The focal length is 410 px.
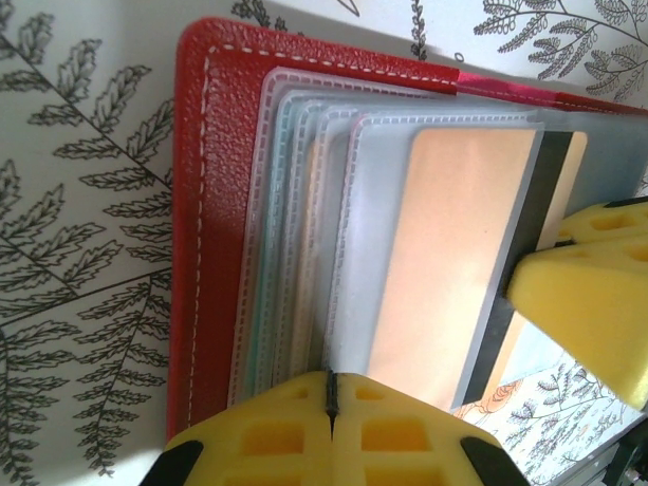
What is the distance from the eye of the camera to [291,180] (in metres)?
0.068

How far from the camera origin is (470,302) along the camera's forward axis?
0.352ft

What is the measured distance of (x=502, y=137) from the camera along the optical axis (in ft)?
0.283

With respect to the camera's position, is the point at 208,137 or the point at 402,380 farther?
the point at 402,380

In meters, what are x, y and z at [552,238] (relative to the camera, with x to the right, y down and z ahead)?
(0.063, -0.001, 0.113)

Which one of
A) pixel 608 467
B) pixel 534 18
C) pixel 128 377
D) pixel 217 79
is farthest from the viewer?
pixel 608 467

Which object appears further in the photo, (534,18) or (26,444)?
(534,18)

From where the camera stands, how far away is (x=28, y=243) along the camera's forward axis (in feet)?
0.200

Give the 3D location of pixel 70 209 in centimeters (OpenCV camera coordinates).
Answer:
(-3.9, -0.5, 6.2)

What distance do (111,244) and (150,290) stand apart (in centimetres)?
1.1

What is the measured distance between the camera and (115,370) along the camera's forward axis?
0.250ft

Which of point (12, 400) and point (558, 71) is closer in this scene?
point (12, 400)

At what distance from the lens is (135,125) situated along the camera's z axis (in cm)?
6.3

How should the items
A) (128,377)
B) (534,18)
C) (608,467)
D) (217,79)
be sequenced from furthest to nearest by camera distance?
(608,467)
(534,18)
(128,377)
(217,79)

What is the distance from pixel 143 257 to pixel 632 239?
111mm

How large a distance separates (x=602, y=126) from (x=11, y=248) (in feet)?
0.426

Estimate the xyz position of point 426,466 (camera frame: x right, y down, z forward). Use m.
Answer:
(0.015, 0.032, 0.058)

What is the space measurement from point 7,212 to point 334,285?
0.054m

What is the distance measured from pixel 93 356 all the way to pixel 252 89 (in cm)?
5.4

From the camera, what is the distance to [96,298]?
0.228ft

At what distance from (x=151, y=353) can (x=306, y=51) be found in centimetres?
6.1

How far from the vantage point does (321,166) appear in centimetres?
6.9

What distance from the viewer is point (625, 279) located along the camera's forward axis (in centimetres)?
8.8
